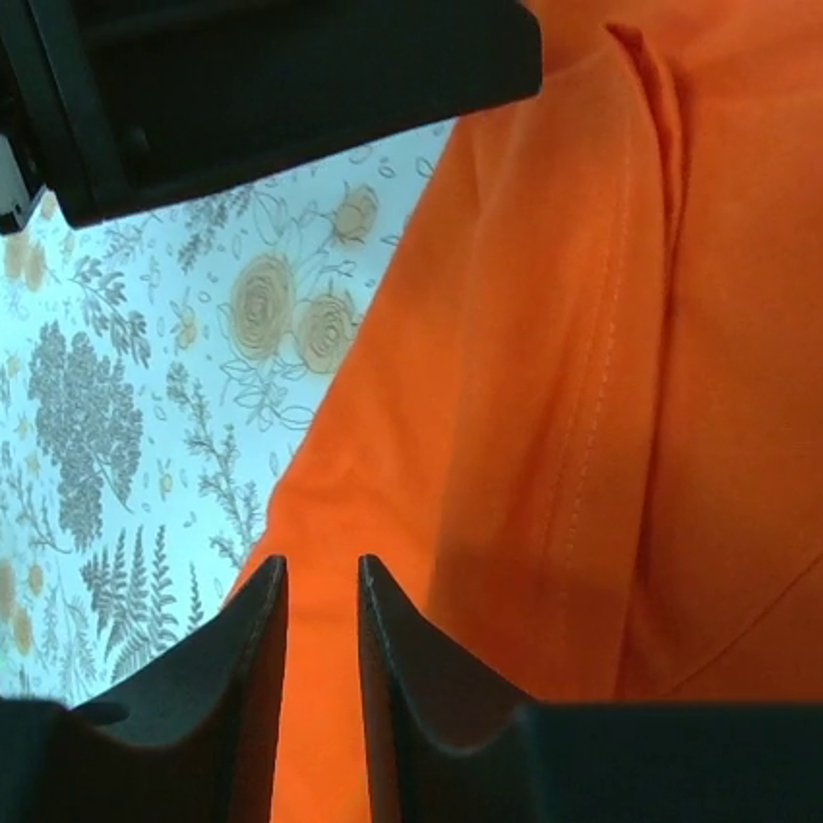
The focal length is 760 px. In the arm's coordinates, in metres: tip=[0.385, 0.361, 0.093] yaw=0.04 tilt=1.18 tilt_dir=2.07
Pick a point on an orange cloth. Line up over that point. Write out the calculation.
Orange cloth: pixel (630, 426)
Going straight down, the gripper lands at: (457, 567)
Offset right in the image: about 0.039 m
Offset up in the image: about 0.029 m
Image right, in the arm's axes = (cos(yaw), sin(yaw)) = (cos(0.04), sin(0.04)) = (0.999, 0.040)
Image up, in the arm's axes = (-sin(yaw), cos(yaw)) = (-0.040, 0.999)
Move = offset right * image right + offset up * image up = 0.039 * (0.999, 0.040) + 0.029 * (-0.040, 0.999) = (0.038, 0.031) m
Target = tip + move = (0.385, 0.361) + (0.038, 0.031) = (0.423, 0.392) m
Distance to move = sqrt(0.038^2 + 0.031^2) = 0.049 m
Lined up before moving (within 0.02 m)? 0.049 >= 0.02, so no
